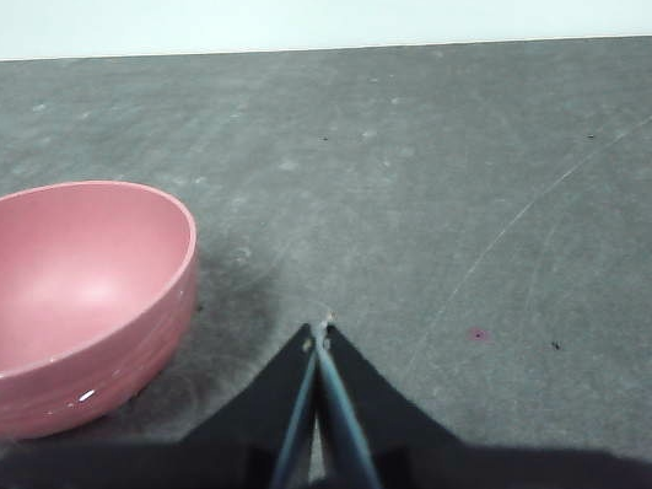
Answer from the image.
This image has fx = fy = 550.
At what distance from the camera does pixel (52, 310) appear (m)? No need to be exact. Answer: about 0.31 meters
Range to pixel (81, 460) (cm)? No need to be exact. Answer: about 6 centimeters
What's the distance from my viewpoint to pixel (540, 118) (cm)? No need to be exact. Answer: about 50 centimeters
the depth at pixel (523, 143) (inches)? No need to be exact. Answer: about 18 inches
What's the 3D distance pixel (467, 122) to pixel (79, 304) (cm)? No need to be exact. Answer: about 36 centimeters
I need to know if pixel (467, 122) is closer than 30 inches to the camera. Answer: yep
